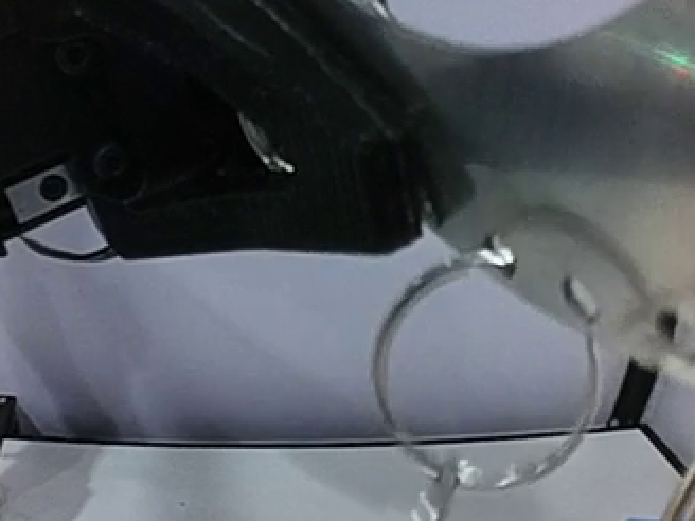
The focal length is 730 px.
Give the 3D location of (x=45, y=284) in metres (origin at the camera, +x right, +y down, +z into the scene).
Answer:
(-0.287, 0.026, 0.652)

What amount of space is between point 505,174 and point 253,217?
0.046 meters

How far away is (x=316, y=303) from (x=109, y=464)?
10.17 inches

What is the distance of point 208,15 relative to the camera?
0.081 meters

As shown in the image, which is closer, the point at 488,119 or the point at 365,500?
the point at 488,119

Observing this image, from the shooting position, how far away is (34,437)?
712 millimetres

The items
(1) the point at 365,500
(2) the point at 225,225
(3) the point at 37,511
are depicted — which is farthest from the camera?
(1) the point at 365,500

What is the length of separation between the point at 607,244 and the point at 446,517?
638 millimetres

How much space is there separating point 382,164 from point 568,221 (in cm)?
2.2

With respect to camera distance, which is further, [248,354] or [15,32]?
[248,354]

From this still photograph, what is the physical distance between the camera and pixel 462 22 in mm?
656

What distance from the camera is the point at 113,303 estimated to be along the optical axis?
676mm

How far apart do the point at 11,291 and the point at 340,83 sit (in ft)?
2.159

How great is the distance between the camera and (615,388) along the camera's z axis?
2.823ft

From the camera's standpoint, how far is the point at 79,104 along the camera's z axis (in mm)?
118

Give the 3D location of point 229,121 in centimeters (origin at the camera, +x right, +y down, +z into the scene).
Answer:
(-2.1, -2.4, 12.5)

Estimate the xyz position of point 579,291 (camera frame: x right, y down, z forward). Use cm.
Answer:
(1.9, 0.3, 5.9)

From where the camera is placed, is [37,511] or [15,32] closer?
[15,32]

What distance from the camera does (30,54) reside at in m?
0.116

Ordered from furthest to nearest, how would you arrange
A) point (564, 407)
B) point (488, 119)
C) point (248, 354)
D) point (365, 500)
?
point (564, 407)
point (248, 354)
point (365, 500)
point (488, 119)

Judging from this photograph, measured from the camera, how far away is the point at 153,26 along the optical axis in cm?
8.7

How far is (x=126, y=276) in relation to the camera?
0.667 metres

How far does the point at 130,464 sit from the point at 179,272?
18.9 cm
